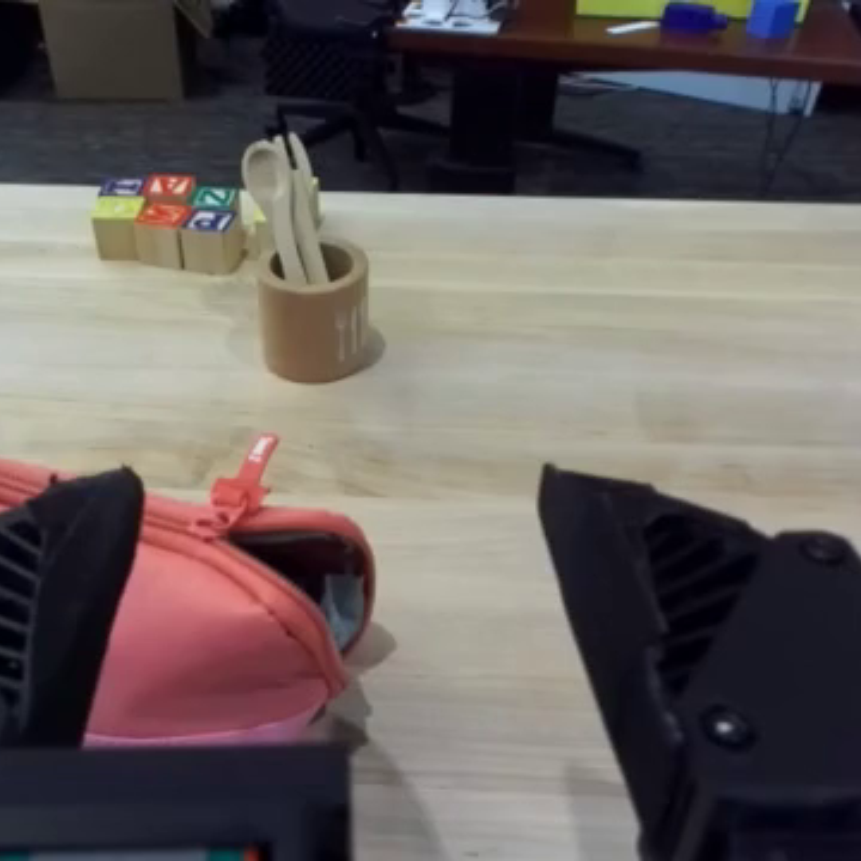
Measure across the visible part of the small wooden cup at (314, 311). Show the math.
Actual size ≈ 5.4 cm
Edge pixels: (261, 315), (366, 308)
Size in pixels = √((366 - 261)² + (315 - 308)²) = 105 px
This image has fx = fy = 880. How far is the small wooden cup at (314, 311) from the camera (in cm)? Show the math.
Distance from the camera = focal length · actual size / size in pixels = 880 · 5.4 / 105 = 45.3 cm
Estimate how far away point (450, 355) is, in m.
0.485
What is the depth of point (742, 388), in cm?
45.9
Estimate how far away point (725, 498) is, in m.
0.397
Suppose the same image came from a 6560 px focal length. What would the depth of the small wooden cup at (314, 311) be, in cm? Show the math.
Distance from the camera = focal length · actual size / size in pixels = 6560 · 5.4 / 105 = 337.4 cm
